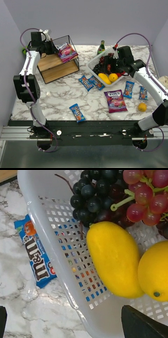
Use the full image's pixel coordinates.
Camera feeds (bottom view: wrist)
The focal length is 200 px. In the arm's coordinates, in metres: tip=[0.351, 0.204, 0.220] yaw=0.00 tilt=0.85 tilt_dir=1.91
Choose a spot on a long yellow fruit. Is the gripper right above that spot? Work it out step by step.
Long yellow fruit: at (113, 259)
Where the gripper would land: (104, 288)
Offset right in the picture: about 0.016 m
Offset up in the picture: about 0.040 m
Picture right, in the arm's axes = (cos(yaw), sin(yaw)) = (cos(0.00), sin(0.00)) = (1.000, 0.000)
Picture up, in the arm's axes = (-sin(yaw), cos(yaw)) = (0.000, 1.000)
Move = offset right * picture right + offset up * picture up = 0.016 * (1.000, 0.000) + 0.040 * (0.000, 1.000) = (0.016, 0.040) m
Goal = tip + move = (0.351, 0.204) + (0.016, 0.040) = (0.367, 0.244) m
Distance to move = sqrt(0.016^2 + 0.040^2) = 0.043 m
Lined up (within 0.02 m)? 0.043 >= 0.02, so no
